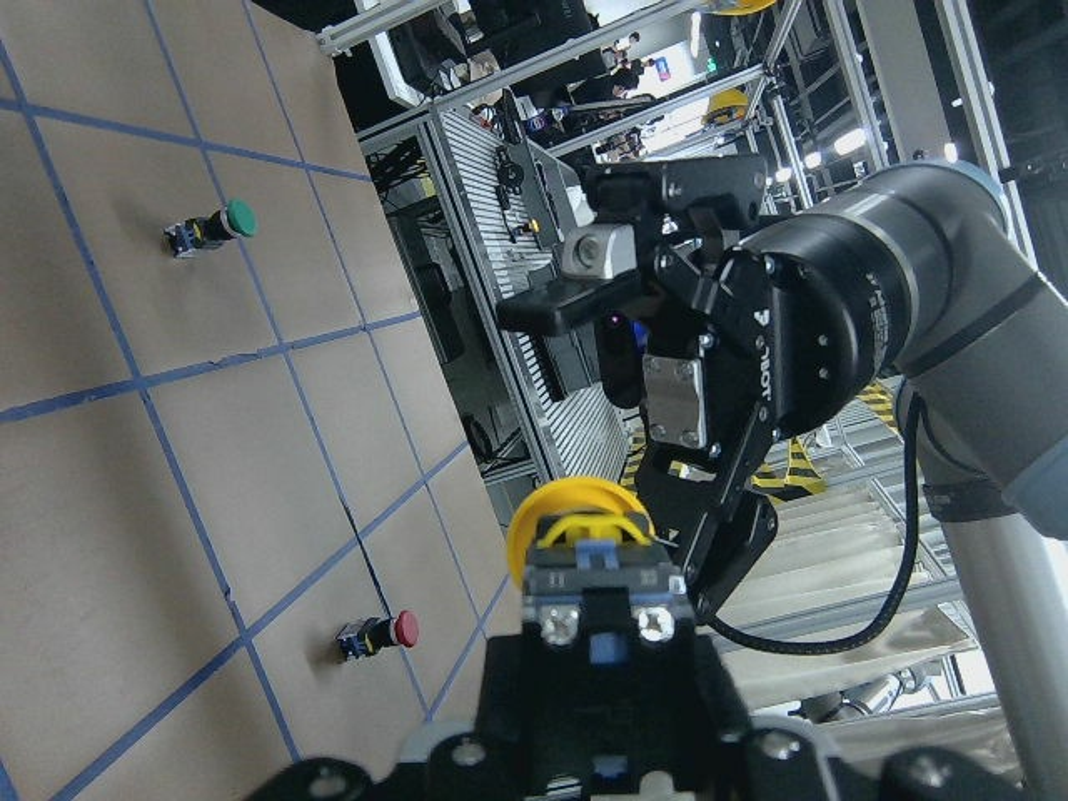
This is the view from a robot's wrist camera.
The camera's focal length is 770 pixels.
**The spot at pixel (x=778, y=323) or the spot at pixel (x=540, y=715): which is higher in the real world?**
spot at pixel (x=778, y=323)

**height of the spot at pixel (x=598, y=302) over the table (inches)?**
17.2

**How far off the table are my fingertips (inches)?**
16.5

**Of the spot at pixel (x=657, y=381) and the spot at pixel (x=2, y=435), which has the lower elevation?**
spot at pixel (x=2, y=435)

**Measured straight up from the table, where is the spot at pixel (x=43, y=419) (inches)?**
0.0

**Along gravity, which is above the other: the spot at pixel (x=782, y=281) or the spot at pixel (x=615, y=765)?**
spot at pixel (x=782, y=281)

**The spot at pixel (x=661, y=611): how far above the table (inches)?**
17.3

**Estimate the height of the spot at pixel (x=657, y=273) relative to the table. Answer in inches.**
17.8

